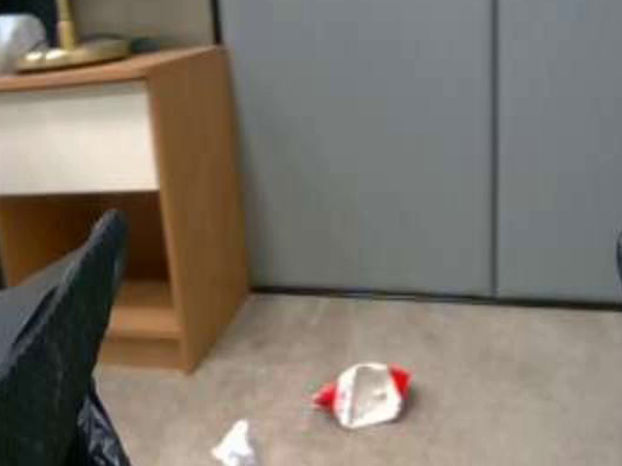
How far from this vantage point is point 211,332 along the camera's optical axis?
118.4cm

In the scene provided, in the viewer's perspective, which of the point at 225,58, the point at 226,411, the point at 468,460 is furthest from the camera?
the point at 225,58

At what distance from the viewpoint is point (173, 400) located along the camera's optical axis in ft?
3.37

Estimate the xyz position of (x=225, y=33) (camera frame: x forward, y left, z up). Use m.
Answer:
(1.249, 0.182, 0.318)

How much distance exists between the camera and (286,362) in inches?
42.87

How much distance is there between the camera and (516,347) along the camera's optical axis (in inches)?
41.06

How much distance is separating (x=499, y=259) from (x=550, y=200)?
0.442ft

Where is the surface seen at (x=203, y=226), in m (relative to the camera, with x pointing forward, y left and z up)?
(1.160, 0.212, 0.008)

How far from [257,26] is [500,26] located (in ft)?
1.61

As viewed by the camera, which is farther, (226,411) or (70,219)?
(70,219)

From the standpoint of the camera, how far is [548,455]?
2.593ft

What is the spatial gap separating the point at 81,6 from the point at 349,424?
3.118 feet

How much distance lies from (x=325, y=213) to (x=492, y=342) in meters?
0.41

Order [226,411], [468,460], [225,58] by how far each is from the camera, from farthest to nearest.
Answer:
[225,58]
[226,411]
[468,460]

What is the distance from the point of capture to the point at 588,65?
1.04 m

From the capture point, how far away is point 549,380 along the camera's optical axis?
37.16 inches

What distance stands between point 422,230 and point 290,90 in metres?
0.36

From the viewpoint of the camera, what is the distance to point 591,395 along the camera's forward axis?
35.15 inches

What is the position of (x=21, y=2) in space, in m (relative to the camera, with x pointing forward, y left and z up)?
(1.356, 0.664, 0.396)

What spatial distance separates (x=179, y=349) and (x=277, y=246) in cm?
32.1

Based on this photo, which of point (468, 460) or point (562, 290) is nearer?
point (468, 460)

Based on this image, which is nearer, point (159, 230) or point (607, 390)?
point (607, 390)

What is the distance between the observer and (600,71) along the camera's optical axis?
103.2 centimetres
